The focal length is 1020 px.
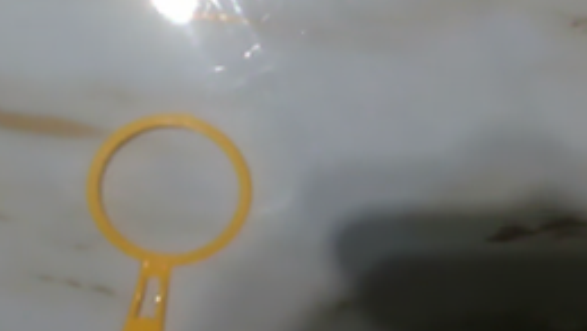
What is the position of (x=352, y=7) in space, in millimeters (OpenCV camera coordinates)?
(23, -62, 406)

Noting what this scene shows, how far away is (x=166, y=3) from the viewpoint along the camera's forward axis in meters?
0.41

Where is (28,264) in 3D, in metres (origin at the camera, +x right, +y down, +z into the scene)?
(-0.099, 0.038, 0.414)

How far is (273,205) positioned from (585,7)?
15.0cm

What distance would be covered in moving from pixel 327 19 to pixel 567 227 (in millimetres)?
131

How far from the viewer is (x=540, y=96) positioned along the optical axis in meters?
0.41

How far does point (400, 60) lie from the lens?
40.8 centimetres

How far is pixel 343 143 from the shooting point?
1.348 ft

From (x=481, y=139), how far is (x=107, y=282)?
15.7cm

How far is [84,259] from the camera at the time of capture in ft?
1.36

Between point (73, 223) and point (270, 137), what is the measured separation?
0.08m

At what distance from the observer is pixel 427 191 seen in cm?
41.3

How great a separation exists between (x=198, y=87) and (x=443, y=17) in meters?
0.10

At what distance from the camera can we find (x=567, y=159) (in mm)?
413

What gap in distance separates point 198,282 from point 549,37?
172mm

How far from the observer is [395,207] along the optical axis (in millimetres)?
414

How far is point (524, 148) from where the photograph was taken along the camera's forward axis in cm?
41.2

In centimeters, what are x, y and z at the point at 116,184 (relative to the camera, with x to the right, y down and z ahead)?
(-6.7, 0.7, 41.1)
